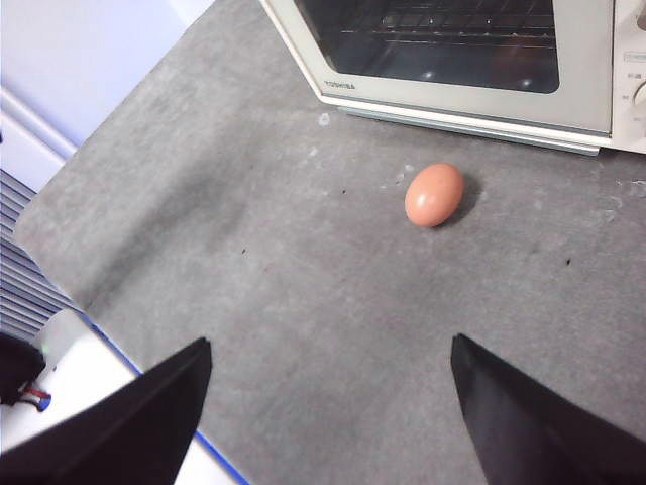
- If crop_x is updated from the toaster oven seen at 543,73's center x to the egg seen at 434,194's center x, does the crop move toward the right or left?
- Left.
- Supposing the image were spun a quarter turn twice, would the egg seen at 434,194 lie to the right or left of the toaster oven seen at 543,73?
- Right.
- In pixel coordinates where y counts downward from the top row, which of the egg seen at 434,194 or the toaster oven seen at 543,73 has the smaller y value?
- The toaster oven.
